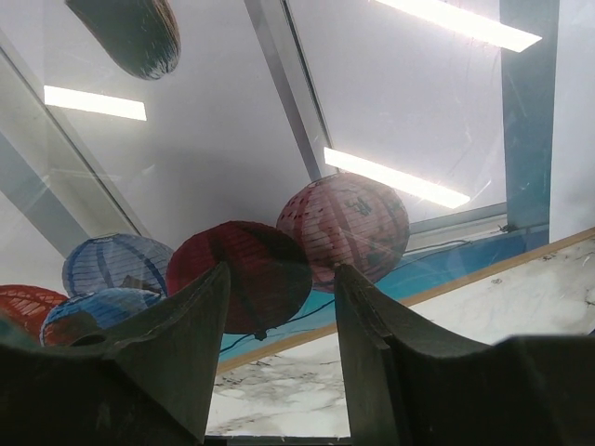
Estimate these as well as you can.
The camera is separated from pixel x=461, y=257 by 0.167 m.
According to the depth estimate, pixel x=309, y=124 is 0.122 m from the camera.
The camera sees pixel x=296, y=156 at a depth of 0.127 m.
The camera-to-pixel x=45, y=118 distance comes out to 0.109 m.
